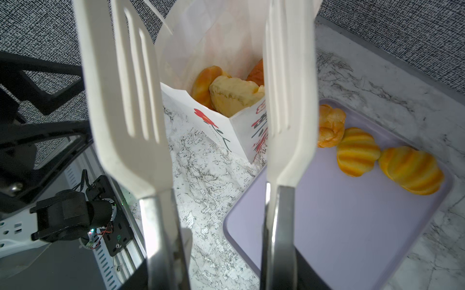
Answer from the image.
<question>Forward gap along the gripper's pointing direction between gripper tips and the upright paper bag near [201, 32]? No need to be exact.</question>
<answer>205 millimeters</answer>
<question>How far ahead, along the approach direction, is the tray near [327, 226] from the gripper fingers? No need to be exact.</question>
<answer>157 millimeters</answer>
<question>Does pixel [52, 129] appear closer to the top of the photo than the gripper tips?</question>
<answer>yes</answer>
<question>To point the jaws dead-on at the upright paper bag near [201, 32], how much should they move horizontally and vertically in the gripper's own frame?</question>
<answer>37 millimeters left, 113 millimeters up</answer>
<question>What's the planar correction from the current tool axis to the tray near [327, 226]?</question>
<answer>199 millimeters right, 198 millimeters down</answer>
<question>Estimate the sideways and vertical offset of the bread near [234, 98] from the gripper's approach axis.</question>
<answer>9 millimeters right, 34 millimeters up</answer>
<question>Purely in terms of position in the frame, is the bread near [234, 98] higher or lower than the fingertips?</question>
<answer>higher</answer>
